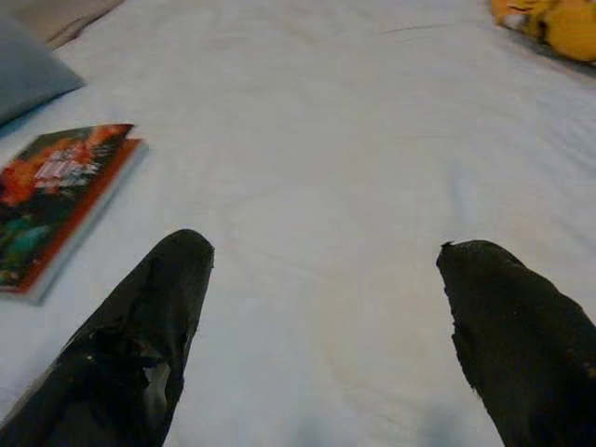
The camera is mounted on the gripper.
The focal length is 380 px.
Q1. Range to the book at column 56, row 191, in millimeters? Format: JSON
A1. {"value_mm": 358}

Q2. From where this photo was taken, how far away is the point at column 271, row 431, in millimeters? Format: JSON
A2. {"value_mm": 234}

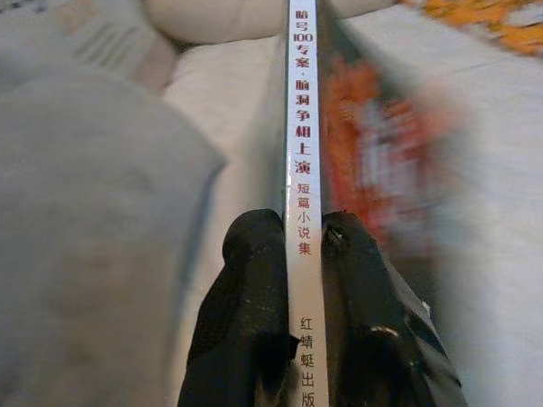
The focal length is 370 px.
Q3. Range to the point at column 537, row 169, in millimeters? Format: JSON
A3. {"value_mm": 444}

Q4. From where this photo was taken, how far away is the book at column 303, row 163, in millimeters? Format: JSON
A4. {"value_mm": 98}

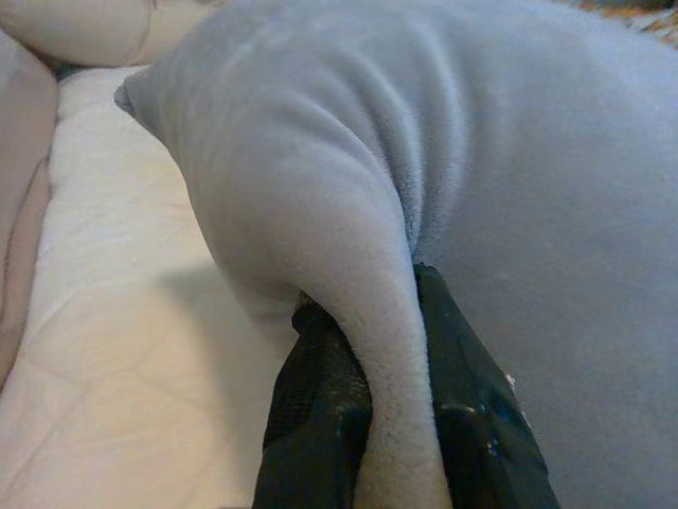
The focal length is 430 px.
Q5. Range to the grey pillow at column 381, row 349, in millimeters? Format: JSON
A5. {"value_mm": 62}

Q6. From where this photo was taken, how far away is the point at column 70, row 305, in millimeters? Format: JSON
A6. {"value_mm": 381}

